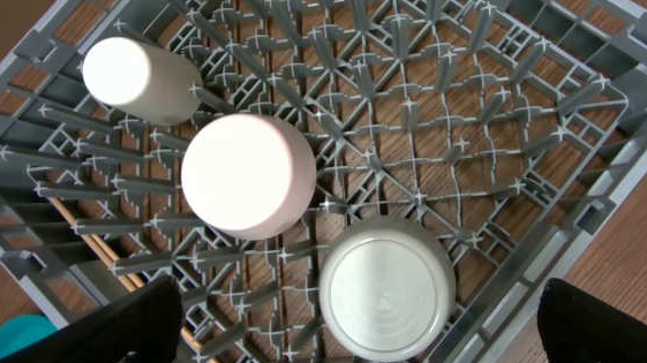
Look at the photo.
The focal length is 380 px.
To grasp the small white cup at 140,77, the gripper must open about 2.4 in.
